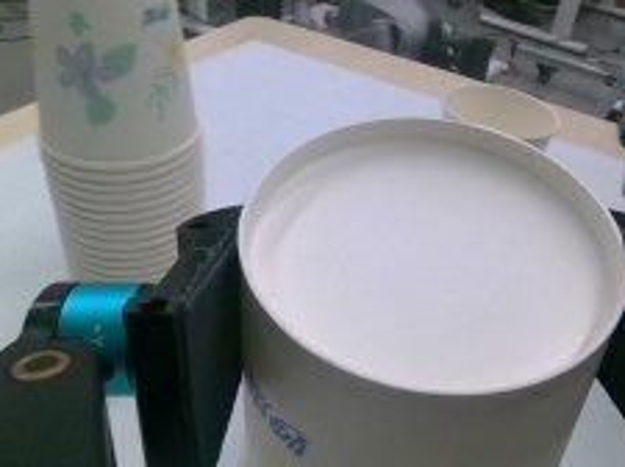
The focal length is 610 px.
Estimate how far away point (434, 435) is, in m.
0.075
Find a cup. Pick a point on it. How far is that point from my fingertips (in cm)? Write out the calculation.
Where the fingertips would meet: at (412, 284), depth ≈ 11.4 cm
Cup: at (423, 329), depth ≈ 8.2 cm
Forward = object depth - fingertip depth = 8.2 - 11.4 = -3.2 cm
Right of the fingertips ≈ -0.1 cm
Down from the fingertips ≈ 0.4 cm
Total distance = √(forward² + right² + down²) = √((-3.2)² + (-0.1)² + 0.4²) = 3.2 cm
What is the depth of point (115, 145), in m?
0.251
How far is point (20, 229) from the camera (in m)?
0.358
